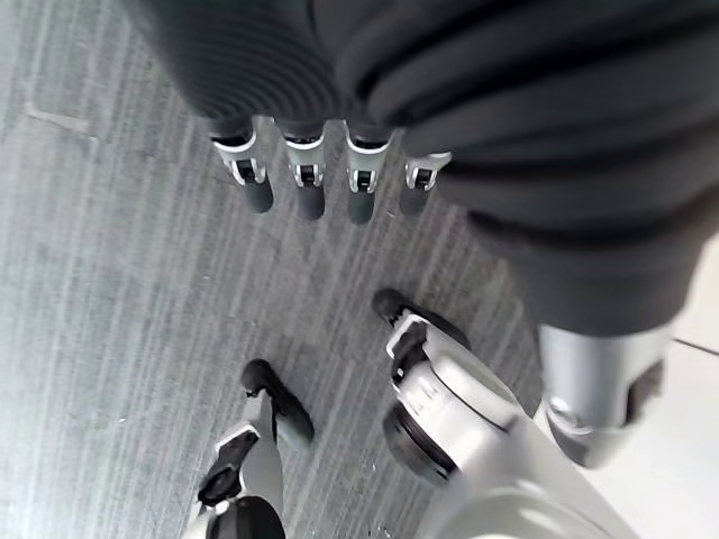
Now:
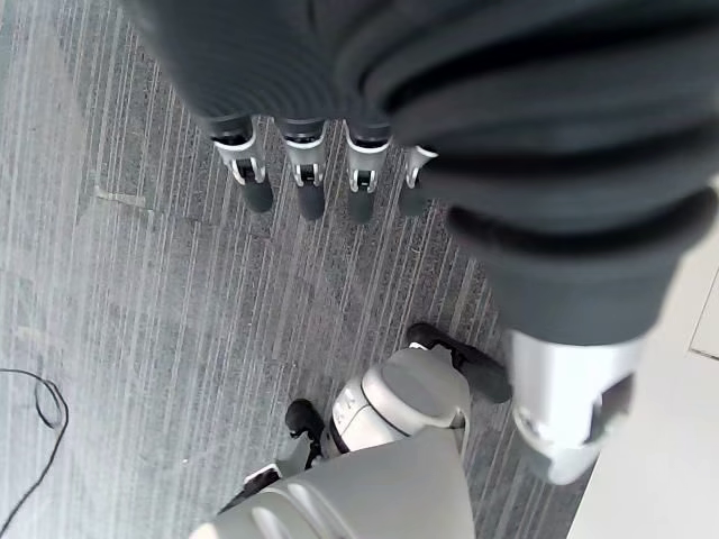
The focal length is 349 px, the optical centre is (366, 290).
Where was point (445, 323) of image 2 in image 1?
[411, 290]
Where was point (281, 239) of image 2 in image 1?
hidden
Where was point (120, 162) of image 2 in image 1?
[61, 76]
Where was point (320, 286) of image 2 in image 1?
[288, 243]
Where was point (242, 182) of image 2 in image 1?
on the gripper
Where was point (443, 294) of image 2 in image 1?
[413, 261]
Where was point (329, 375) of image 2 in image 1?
[290, 336]
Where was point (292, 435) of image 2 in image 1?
[248, 394]
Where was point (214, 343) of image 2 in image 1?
[162, 295]
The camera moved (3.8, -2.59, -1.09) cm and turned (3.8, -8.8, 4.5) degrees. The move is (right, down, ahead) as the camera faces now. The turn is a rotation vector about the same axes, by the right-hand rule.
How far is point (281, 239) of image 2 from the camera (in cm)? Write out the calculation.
Same point in image 1: hidden, so can't triangulate
Depth ~ 61.6 cm
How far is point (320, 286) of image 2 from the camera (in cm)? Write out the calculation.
Same point in image 1: (288, 243)
Lens distortion: small
Corrected for the turn = (288, 243) rotated by (-3.8, 8.8, -4.5) degrees = (341, 271)
Parallax in x = 341 - 320 = 21 px
Pixels from centre = 341 - 366 = -25 px
Depth = (focal length * move right - pixels from centre * move ahead) / parallax = (349 * 3.8 - (-25) * (-1.09)) / 21 = (1326.2 - 27.25) / 21 = 1298.95 / 21 = 61.9 cm
